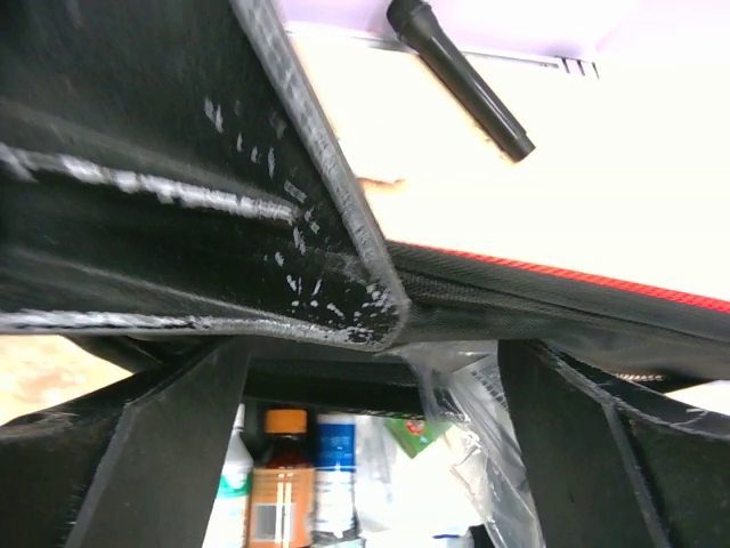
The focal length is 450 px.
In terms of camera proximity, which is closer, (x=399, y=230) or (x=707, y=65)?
(x=399, y=230)

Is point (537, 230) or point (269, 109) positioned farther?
point (537, 230)

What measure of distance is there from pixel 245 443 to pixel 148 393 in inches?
9.61

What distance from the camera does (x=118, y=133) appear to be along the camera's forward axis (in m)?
0.06

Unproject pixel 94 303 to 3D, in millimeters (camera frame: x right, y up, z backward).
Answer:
(-42, -3, -67)

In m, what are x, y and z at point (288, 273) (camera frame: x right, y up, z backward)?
(-0.015, 0.001, -0.078)

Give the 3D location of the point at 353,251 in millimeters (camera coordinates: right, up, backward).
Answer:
(-4, 5, -78)

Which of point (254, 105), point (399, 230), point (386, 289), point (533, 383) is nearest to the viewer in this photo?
point (254, 105)

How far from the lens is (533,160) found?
0.53 meters

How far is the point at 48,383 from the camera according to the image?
0.31m

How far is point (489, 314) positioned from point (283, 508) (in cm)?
25.2

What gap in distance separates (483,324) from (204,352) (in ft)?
0.23

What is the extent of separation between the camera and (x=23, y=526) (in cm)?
6.0

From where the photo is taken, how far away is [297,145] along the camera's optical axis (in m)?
0.07

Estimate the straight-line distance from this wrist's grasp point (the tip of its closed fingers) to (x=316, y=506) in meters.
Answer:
0.21

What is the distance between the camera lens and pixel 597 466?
0.08m

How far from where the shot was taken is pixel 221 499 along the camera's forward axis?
0.912 feet

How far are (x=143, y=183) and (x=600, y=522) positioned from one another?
3.82 inches

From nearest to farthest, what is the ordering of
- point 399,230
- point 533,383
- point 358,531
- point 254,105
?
1. point 254,105
2. point 533,383
3. point 358,531
4. point 399,230

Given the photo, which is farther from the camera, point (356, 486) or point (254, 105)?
point (356, 486)

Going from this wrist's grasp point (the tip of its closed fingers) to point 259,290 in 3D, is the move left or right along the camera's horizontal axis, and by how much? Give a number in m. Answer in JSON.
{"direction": "left", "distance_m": 0.019}

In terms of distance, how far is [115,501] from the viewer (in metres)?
0.08

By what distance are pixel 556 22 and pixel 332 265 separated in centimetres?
66.4

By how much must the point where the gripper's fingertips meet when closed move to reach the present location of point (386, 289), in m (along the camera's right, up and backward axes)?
(0.004, 0.016, 0.065)

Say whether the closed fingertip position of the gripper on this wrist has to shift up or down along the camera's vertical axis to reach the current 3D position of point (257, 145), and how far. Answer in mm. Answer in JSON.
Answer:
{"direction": "up", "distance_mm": 37}

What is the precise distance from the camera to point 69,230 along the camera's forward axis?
0.06 metres

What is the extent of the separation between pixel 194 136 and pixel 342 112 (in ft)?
1.38
